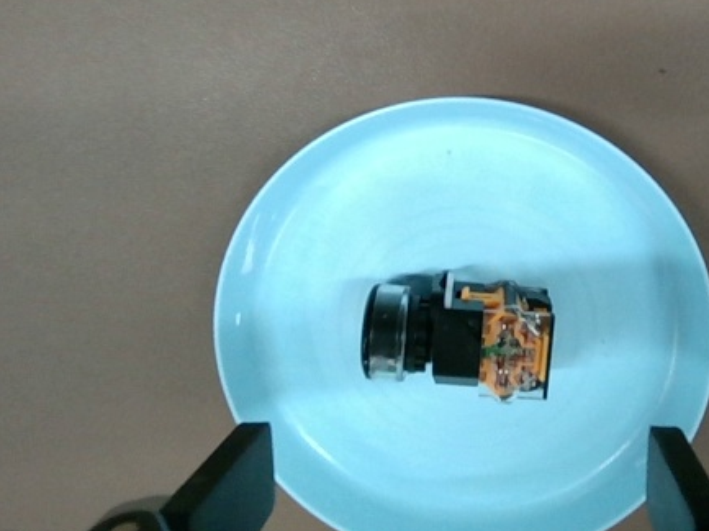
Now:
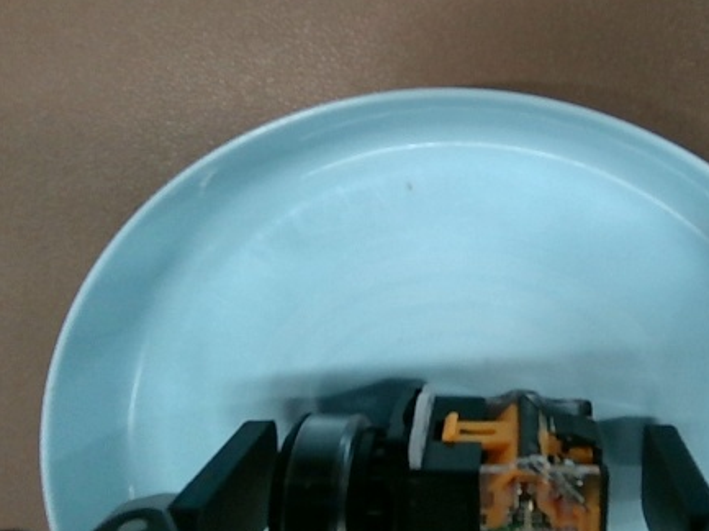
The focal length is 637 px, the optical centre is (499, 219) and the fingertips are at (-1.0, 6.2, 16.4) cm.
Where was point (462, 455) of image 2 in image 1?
[473, 304]
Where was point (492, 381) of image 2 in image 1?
[489, 273]
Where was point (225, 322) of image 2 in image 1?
[328, 228]
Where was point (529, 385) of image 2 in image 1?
[511, 277]
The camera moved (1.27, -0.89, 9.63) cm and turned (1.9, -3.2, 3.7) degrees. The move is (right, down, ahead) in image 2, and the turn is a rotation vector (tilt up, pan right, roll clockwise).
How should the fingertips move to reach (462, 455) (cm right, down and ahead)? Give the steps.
Same point in image 1: (473, 304)
Lens distortion: small
Corrected for the turn = (473, 304) rotated by (-1.9, 3.2, -3.7) degrees = (515, 326)
Parallax in y = 326 - 455 = -129 px
Pixels from centre = 326 - 219 = 107 px
Depth = (focal length * move down - pixels from centre * move ahead) / parallax = (637 * (-0.89) - 107 * 9.63) / (-129) = (-566.93 - 1030.41) / (-129) = -1597.34 / (-129) = 12.4 cm
Right of the camera = (x - centre x) * depth / focal length = (462 - 499) * 12.4 / 637 = -0.7 cm
Down from the camera = (y - centre y) * depth / focal length = (455 - 219) * 12.4 / 637 = 4.6 cm
Offset = (right, down, depth) - fingertips = (-0.7, 4.6, 12.4) - (-1.0, 6.2, 16.4) = (0.3, -1.6, -4.0) cm
Between the fingers? no
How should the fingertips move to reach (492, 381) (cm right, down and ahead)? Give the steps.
Same point in image 1: (489, 273)
Lens distortion: small
Corrected for the turn = (489, 273) rotated by (-1.9, 3.2, -3.7) degrees = (529, 294)
Parallax in y = 294 - 381 = -87 px
Pixels from centre = 294 - 219 = 75 px
Depth = (focal length * move down - pixels from centre * move ahead) / parallax = (637 * (-0.89) - 75 * 9.63) / (-87) = (-566.93 - 722.25) / (-87) = -1289.18 / (-87) = 14.8 cm
Right of the camera = (x - centre x) * depth / focal length = (492 - 499) * 14.8 / 637 = -0.2 cm
Down from the camera = (y - centre y) * depth / focal length = (381 - 219) * 14.8 / 637 = 3.8 cm
Offset = (right, down, depth) - fingertips = (-0.2, 3.8, 14.8) - (-1.0, 6.2, 16.4) = (0.8, -2.4, -1.6) cm
Between the fingers? no
